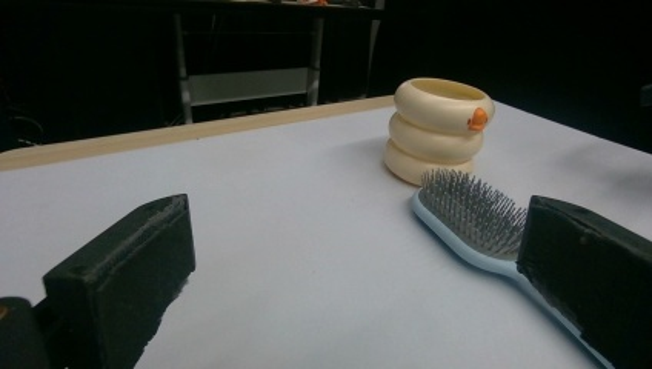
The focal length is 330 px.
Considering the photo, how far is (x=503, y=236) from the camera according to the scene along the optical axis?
0.884 feet

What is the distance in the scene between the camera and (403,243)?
29.0cm

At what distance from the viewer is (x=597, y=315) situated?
0.229ft

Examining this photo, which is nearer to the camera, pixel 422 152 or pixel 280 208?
pixel 280 208

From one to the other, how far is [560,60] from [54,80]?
1.627 m

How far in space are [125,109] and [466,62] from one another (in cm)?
130.9

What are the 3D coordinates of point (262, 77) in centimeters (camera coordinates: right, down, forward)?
(-35.4, -59.3, 185.2)

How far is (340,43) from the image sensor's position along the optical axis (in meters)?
2.318

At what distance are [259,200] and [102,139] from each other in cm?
26.7

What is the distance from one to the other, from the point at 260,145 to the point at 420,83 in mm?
205

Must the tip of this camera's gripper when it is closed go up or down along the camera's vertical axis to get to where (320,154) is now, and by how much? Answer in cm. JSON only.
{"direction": "up", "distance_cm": 4.5}

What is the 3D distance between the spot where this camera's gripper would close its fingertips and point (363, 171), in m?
0.281

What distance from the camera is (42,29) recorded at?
1144mm

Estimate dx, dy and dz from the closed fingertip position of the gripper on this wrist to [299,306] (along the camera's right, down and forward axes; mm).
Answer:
(-28, 75, 111)

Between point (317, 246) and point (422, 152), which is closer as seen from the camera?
point (317, 246)

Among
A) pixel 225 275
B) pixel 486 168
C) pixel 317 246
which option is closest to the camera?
pixel 225 275

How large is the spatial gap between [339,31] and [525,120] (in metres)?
1.905

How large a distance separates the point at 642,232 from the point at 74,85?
64.26 inches

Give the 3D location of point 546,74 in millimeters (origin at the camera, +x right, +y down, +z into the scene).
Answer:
(534, -266, 802)

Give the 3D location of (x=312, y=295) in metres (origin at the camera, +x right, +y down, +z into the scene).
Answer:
(-0.009, 0.078, 0.233)

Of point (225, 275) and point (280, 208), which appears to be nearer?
point (225, 275)

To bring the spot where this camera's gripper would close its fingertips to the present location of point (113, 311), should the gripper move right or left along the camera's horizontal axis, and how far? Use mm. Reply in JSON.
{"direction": "left", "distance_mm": 47}

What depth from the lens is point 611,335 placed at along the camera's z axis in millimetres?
67

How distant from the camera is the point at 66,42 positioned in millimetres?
1179

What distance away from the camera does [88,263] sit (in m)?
0.056

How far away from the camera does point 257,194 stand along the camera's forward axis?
1.079 ft

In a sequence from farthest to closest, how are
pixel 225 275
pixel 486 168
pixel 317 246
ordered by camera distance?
pixel 486 168
pixel 317 246
pixel 225 275
